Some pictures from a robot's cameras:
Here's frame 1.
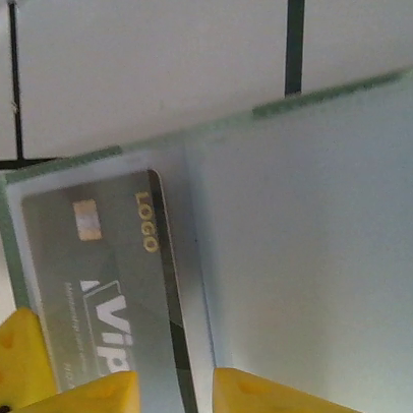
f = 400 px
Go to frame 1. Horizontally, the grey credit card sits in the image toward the left.
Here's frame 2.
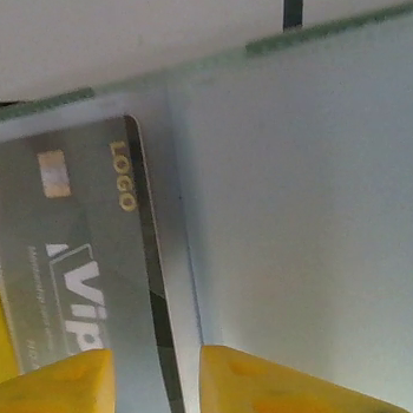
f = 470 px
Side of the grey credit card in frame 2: left.
